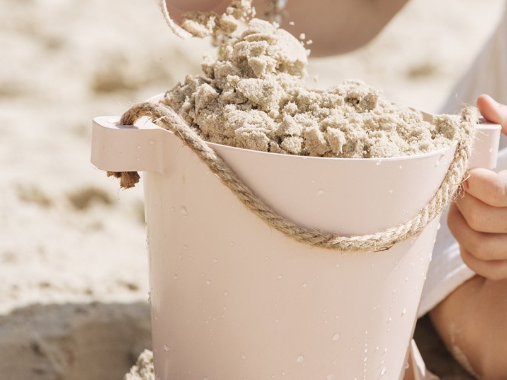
what depth is the pale pink bucket at
~66.3 centimeters

How far does the camera sit from the braided rope?
~64.9 centimeters

